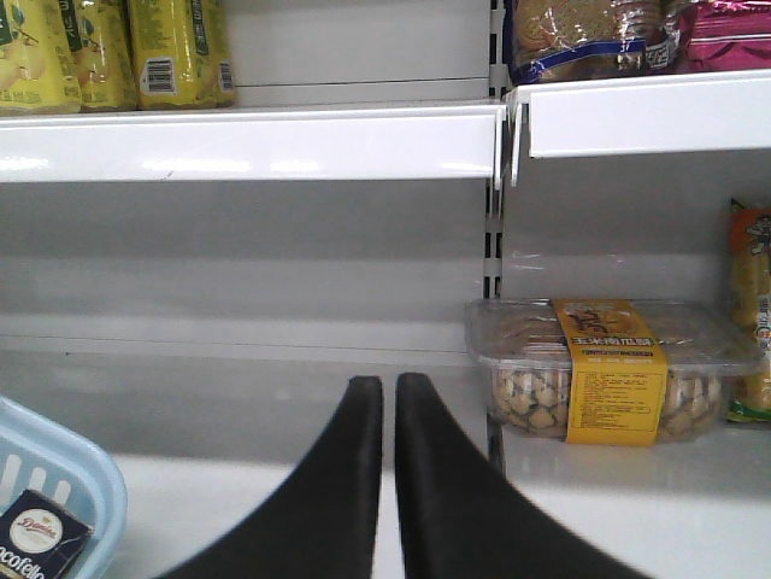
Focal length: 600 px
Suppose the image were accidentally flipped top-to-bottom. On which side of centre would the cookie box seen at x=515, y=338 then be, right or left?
Right.
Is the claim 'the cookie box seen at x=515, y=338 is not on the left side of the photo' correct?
Yes.
